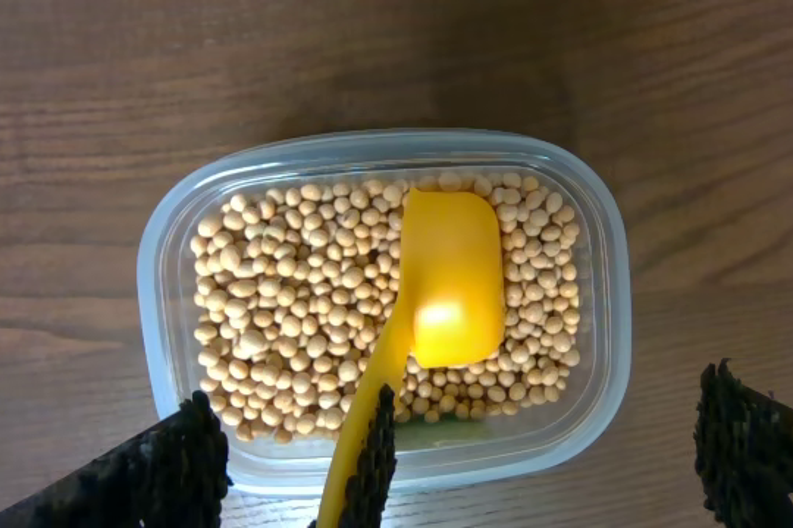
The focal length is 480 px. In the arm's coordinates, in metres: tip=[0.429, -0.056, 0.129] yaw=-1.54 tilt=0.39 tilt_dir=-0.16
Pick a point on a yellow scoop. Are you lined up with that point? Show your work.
Yellow scoop: pixel (445, 320)
Spot straight below the gripper: (433, 359)
Error right in the image ≈ 0.004 m
Error up in the image ≈ 0.013 m
Image right, in the arm's axes = (cos(yaw), sin(yaw)) = (cos(-1.54), sin(-1.54)) = (0.031, -1.000)
Image up, in the arm's axes = (-sin(yaw), cos(yaw)) = (1.000, 0.031)
Move = error right × image right + error up × image up = 0.004 × (0.031, -1.000) + 0.013 × (1.000, 0.031) = (0.013, -0.004) m
New position = tip + move = (0.429, -0.056) + (0.013, -0.004) = (0.442, -0.060) m
Length of the move = √(0.013² + (-0.004)²) = 0.014 m
Lined up (within 0.02 m)? 0.014 < 0.02, so yes
